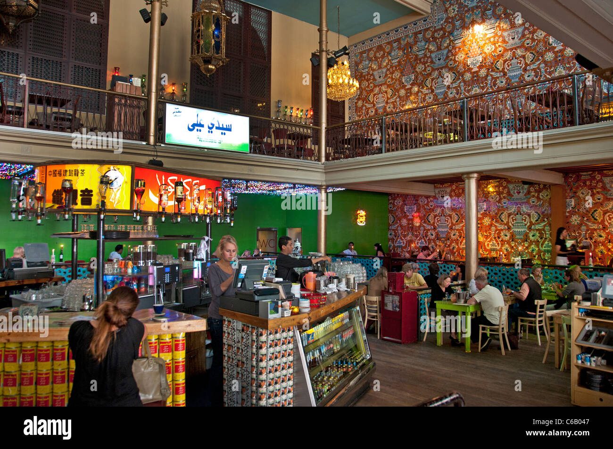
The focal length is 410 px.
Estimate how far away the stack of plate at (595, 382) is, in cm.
452.0
